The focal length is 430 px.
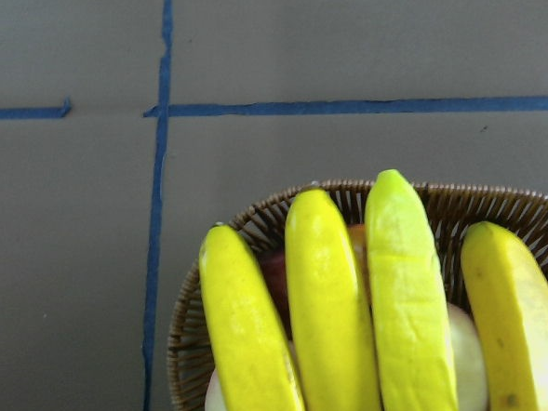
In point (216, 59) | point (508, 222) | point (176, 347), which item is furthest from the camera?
point (216, 59)

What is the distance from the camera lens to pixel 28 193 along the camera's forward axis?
0.373 metres

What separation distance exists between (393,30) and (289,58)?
0.079 m

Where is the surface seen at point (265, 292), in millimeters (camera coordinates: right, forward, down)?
(-4, 231, 47)

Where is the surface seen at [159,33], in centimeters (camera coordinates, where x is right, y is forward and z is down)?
(-9.4, 35.6, -14.2)

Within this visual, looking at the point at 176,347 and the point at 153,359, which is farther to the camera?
the point at 153,359

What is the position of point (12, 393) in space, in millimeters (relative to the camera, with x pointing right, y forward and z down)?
(-219, 363, 158)

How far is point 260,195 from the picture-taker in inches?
12.91

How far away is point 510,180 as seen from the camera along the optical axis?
0.291 m

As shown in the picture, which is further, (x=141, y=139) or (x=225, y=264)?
(x=141, y=139)

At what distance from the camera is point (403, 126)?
1.013 feet

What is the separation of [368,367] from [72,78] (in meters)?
0.333

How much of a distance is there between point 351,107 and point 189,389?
22.9 centimetres

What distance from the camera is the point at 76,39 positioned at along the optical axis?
373 mm

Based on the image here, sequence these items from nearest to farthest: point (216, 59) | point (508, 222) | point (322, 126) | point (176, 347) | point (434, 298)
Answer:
point (434, 298) < point (508, 222) < point (176, 347) < point (322, 126) < point (216, 59)

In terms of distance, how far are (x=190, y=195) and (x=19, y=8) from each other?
9.45 inches

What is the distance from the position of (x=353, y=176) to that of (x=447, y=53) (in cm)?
11.0

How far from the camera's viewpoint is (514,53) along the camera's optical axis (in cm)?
29.6

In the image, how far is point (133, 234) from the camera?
349mm

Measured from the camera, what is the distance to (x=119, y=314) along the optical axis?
13.67 inches

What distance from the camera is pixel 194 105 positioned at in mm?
345

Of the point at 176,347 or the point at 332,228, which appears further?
the point at 176,347

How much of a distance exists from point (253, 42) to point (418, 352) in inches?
10.11
